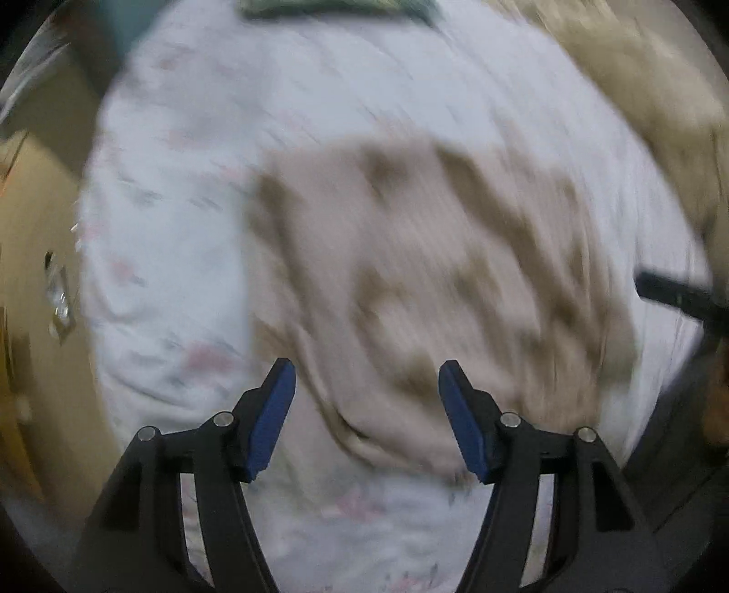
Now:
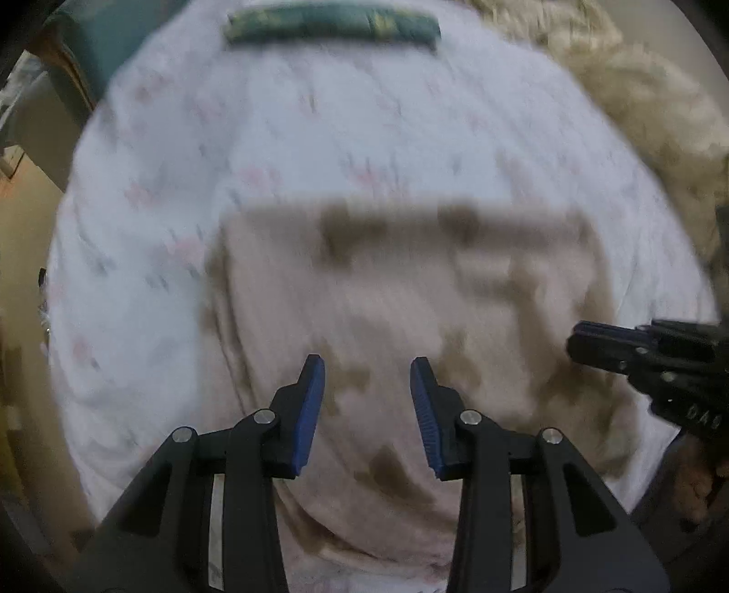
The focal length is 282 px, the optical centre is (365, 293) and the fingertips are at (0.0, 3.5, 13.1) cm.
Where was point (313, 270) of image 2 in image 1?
[357, 200]
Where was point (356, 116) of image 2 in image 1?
[368, 76]
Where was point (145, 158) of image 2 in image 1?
[176, 110]
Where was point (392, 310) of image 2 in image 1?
[423, 234]
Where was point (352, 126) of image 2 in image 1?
[366, 84]
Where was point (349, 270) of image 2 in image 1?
[387, 201]
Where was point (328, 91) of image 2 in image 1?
[340, 55]
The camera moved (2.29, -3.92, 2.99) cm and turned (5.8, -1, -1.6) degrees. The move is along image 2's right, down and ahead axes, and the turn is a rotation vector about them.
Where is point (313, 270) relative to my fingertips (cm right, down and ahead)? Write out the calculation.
In image 1: (357, 200)
Lens distortion: too large to triangulate
Estimated depth ≈ 15.9 cm
Right of the camera = (x − centre x) × depth ÷ focal length = (313 − 365) × 15.9 ÷ 282 = -2.9 cm
Down from the camera = (y − centre y) × depth ÷ focal length = (270 − 293) × 15.9 ÷ 282 = -1.3 cm
Offset = (right, down, depth) − fingertips = (-2.9, -1.3, 15.9) − (0.0, 3.5, 13.1) = (-2.9, -4.8, 2.8) cm
Between the fingers? no
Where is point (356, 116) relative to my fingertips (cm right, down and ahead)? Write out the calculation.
In image 1: (368, 76)
Lens distortion: too large to triangulate
Estimated depth ≈ 21.7 cm
Right of the camera ≈ -0.8 cm
Down from the camera ≈ -15.8 cm
Offset = (right, down, depth) − fingertips = (-0.8, -15.8, 21.7) − (0.0, 3.5, 13.1) = (-0.8, -19.3, 8.6) cm
Between the fingers? no
